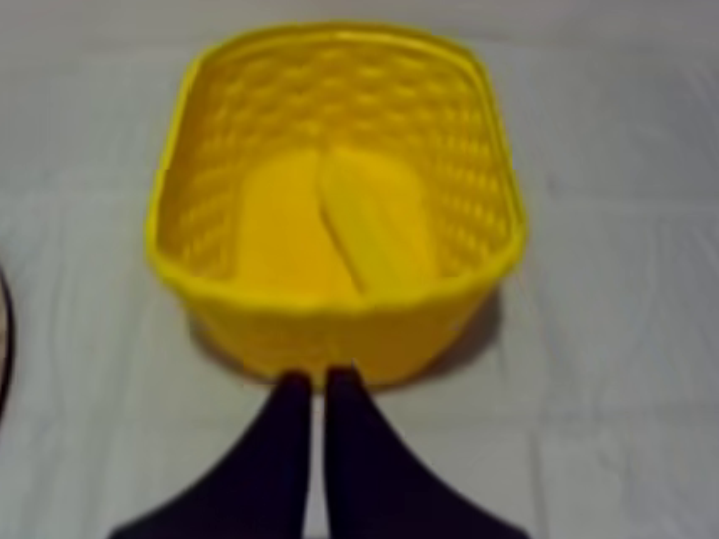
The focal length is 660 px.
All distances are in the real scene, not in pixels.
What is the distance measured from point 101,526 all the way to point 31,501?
0.046m

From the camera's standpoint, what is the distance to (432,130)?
1.421ft

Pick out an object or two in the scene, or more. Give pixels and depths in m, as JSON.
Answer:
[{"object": "banana", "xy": [373, 224], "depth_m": 0.433}, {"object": "yellow basket", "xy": [331, 323], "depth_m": 0.280}, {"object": "worktop", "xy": [701, 291], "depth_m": 0.408}]

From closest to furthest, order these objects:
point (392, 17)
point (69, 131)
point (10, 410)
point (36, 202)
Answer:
point (10, 410), point (36, 202), point (69, 131), point (392, 17)

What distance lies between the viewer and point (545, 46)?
0.570m

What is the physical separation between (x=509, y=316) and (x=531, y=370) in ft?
0.126

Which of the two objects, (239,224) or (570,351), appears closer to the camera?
(570,351)

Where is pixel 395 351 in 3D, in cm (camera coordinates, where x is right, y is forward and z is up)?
(1.8, 31.6, -4.0)

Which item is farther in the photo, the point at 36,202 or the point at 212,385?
the point at 36,202

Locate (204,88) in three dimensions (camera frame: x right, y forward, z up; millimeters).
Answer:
(-93, 377, 110)

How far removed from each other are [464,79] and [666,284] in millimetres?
193

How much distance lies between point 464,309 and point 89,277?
0.250 meters

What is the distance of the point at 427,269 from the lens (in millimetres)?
410

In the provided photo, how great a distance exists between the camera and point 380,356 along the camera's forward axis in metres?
0.318

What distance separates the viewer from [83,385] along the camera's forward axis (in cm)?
35.8

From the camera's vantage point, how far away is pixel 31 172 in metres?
0.465

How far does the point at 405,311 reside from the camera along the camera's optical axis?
0.909 ft

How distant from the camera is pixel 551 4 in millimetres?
549
